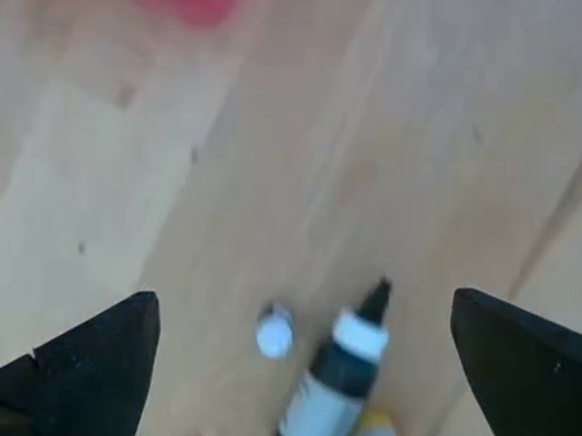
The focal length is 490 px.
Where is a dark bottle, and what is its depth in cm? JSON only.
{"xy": [325, 407], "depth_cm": 24.7}
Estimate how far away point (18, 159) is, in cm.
28.1
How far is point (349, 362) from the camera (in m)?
0.247
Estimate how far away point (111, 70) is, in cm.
27.3
